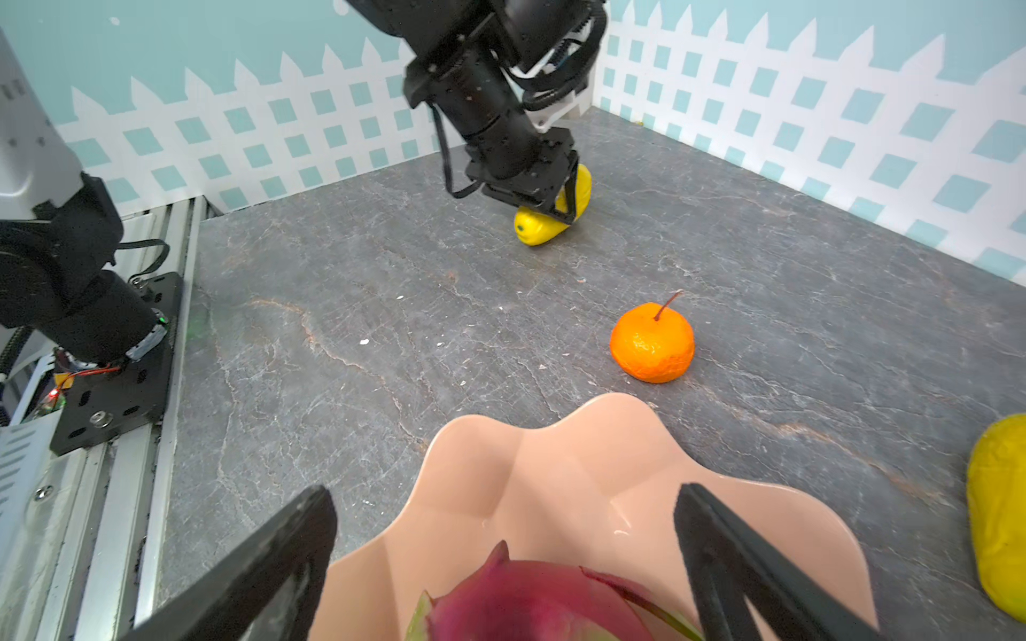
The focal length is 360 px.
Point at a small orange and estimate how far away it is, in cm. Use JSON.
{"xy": [653, 335], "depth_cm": 27.0}
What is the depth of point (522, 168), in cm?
33.2
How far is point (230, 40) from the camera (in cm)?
48.5
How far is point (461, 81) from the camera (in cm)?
26.2
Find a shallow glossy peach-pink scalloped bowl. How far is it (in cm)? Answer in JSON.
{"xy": [568, 488], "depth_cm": 20.7}
